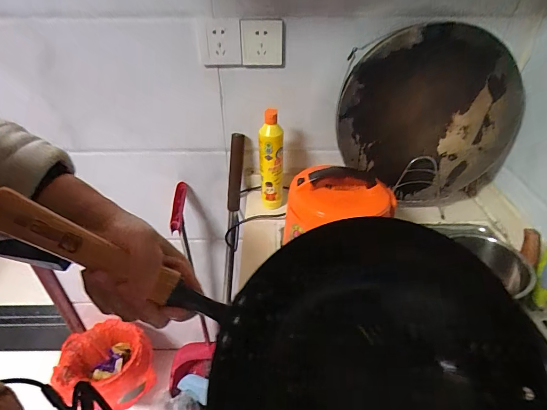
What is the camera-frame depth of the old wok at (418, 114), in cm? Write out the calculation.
Opposite edges: (336, 113), (523, 113)
True size across the line of sight ≈ 40.8 cm
Apparent size = 523 - 336 = 187 px
Focal length ≈ 340 px
Distance from the camera = focal length * true size / apparent size = 340 * 40.8 / 187 = 74.2 cm
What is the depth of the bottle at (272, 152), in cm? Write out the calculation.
Opposite edges: (270, 107), (269, 209)
True size across the line of sight ≈ 23.4 cm
Apparent size = sqrt((270 - 269)^2 + (209 - 107)^2) = 102 px
Distance from the camera = focal length * true size / apparent size = 340 * 23.4 / 102 = 78.0 cm
